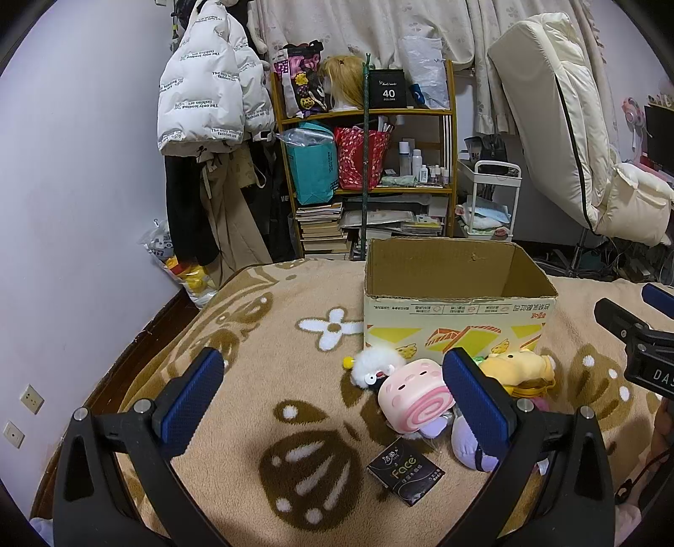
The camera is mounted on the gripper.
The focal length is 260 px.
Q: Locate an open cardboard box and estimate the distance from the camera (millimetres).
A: (459,312), 250 millimeters
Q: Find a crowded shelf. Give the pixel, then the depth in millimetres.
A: (407,190), 971 millimeters
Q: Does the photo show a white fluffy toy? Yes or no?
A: yes
